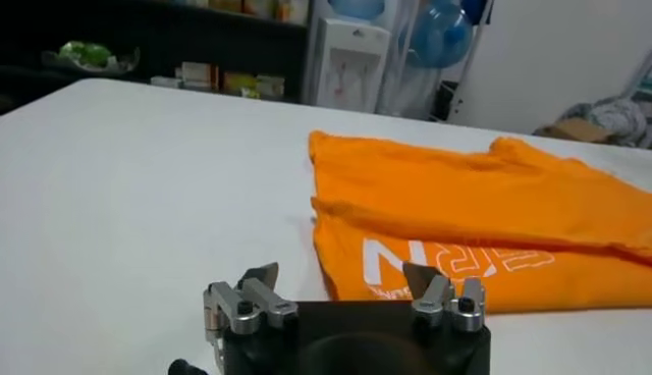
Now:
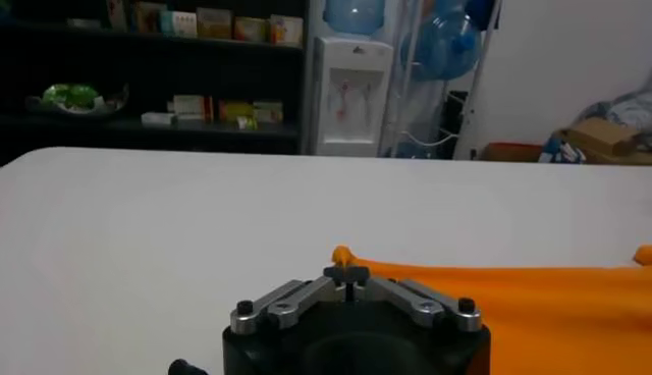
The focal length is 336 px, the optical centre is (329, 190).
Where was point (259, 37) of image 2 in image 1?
[266, 13]
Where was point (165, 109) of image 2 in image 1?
[173, 75]
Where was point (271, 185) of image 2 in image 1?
[273, 120]
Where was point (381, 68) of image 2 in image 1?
[378, 52]
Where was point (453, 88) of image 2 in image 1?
[445, 78]
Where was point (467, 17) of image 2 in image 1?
[462, 12]
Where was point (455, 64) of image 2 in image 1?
[448, 53]
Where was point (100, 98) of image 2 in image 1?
[113, 57]
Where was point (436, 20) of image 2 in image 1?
[432, 11]
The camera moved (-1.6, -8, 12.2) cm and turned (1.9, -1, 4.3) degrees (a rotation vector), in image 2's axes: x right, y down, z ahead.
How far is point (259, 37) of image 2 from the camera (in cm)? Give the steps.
Same point in image 1: (266, 13)
Lens distortion: small
Without the rotation = (266, 13) rotated by (-1.9, 1, -4.3) degrees = (261, 32)
Shift in y = 32 − 37 = -5 px, too small to triangulate
Estimated depth ≈ 153.1 cm
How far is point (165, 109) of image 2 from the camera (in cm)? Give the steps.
Same point in image 1: (173, 75)
Lens distortion: small
Without the rotation = (173, 75) rotated by (-1.9, 1, -4.3) degrees = (174, 100)
Shift in x = 174 − 165 = 9 px, too small to triangulate
Estimated depth ≈ 169.6 cm
